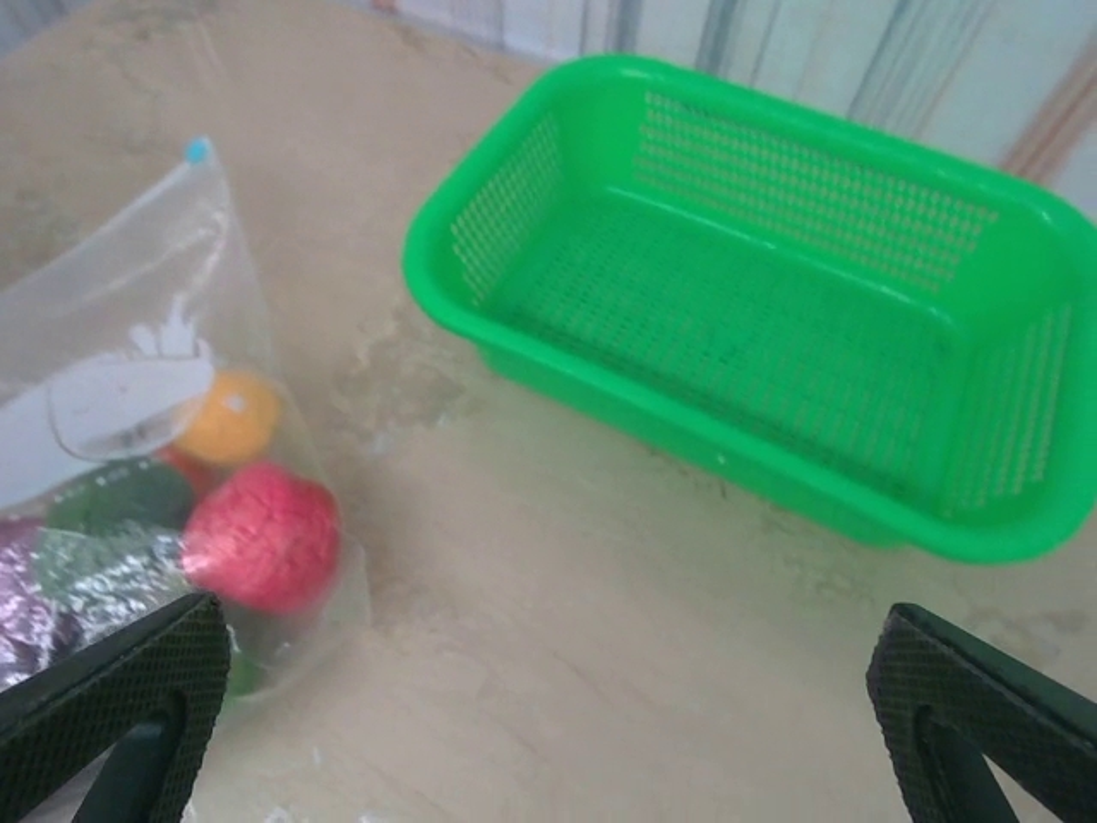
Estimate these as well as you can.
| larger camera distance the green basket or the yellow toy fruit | green basket |
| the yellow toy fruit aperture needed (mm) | 38 |
